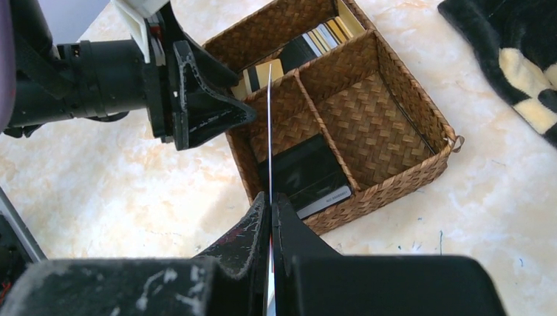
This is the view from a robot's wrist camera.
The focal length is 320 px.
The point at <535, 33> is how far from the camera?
30.7 cm
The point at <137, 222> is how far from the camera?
44.1 cm
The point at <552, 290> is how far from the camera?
27.0 cm
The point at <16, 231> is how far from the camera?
51.0 cm
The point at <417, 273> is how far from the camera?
3.2 cm
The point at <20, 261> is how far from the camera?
47.5 cm
